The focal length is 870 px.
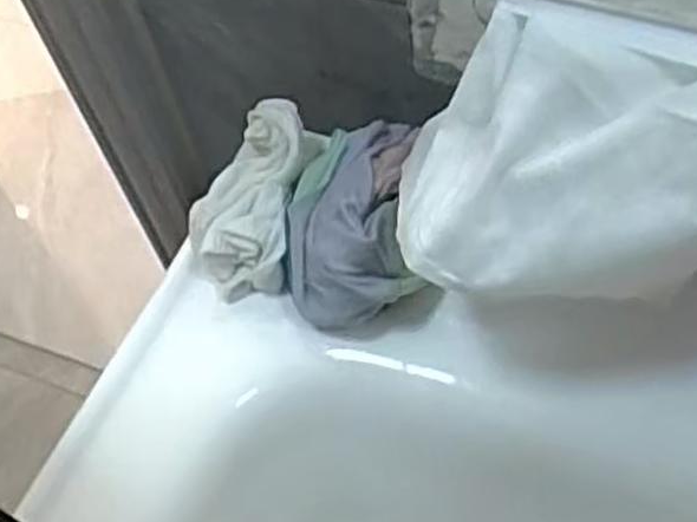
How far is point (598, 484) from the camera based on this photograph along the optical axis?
43.9cm

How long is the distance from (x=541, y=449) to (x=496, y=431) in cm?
2.4

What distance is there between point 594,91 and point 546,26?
1.28 inches

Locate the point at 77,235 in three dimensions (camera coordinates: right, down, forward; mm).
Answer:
(-465, -44, 1529)

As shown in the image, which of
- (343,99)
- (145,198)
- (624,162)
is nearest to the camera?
(624,162)

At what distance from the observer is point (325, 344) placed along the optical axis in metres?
0.466

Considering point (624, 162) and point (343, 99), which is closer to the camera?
point (624, 162)

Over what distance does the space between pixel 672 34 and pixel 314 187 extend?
0.198m

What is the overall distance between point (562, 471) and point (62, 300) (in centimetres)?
119.9

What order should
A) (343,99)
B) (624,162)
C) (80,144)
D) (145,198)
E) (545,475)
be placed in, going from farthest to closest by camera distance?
(80,144) → (145,198) → (343,99) → (545,475) → (624,162)

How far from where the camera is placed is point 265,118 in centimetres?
48.3

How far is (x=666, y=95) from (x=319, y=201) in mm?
184

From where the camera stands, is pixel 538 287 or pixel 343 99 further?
pixel 343 99

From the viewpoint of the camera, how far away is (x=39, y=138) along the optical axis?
1.631m

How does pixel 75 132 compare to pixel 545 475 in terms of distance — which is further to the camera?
pixel 75 132

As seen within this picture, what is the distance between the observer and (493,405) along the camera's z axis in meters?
0.446

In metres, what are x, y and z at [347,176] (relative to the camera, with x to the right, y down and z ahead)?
(0.000, -0.042, 0.440)

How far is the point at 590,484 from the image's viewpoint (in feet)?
1.444

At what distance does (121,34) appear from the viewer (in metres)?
0.623

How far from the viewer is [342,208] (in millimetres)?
419

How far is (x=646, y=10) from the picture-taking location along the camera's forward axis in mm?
318

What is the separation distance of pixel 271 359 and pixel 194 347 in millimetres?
41

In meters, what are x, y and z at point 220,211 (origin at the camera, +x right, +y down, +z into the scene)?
(-0.067, -0.026, 0.461)
